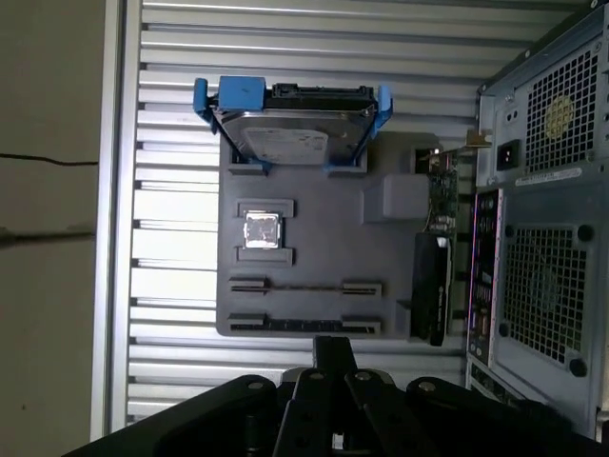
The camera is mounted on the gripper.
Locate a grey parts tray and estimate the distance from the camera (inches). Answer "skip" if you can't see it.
column 324, row 205, 14.6 in
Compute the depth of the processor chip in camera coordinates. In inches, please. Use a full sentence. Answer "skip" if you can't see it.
In camera coordinates, the processor chip has a depth of 14.2 in.
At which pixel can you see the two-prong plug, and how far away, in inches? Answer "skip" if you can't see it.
skip
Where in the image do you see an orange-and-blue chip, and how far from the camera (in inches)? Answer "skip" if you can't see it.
skip
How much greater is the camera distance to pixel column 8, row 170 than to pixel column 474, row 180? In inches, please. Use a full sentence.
Along the optical axis, pixel column 8, row 170 lies beyond pixel column 474, row 180 by 32.1 in.
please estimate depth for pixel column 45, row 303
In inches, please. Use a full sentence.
Looking through the camera, pixel column 45, row 303 is about 47.0 in away.
